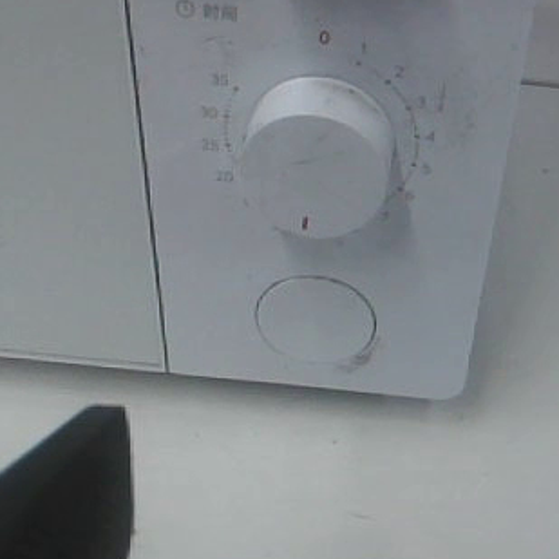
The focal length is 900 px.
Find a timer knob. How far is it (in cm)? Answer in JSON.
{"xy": [319, 158], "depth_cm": 21.1}
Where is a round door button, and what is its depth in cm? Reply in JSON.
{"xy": [315, 322], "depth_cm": 26.6}
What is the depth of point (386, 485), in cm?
27.7
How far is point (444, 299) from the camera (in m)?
0.26
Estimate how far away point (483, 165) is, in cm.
22.9
